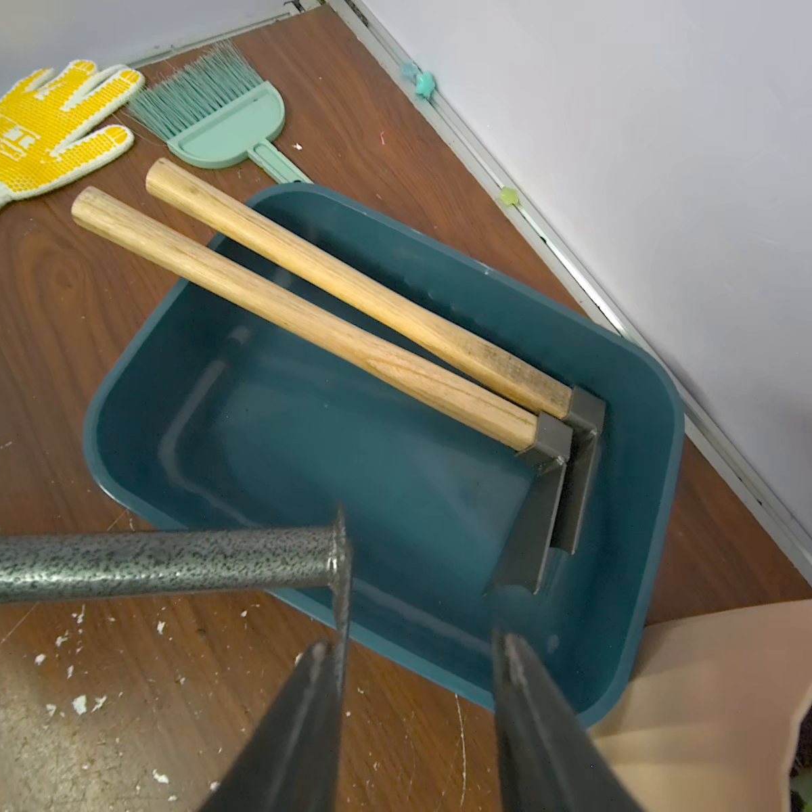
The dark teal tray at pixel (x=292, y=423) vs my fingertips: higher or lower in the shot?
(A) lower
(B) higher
B
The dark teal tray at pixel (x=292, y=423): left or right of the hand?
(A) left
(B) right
A
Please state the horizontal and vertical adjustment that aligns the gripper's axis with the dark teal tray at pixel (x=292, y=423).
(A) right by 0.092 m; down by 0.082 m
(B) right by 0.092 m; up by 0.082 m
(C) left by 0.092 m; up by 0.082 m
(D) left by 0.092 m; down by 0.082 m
D
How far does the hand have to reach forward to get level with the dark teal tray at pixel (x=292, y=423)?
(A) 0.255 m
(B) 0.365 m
A
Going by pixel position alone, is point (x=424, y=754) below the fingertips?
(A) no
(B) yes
B
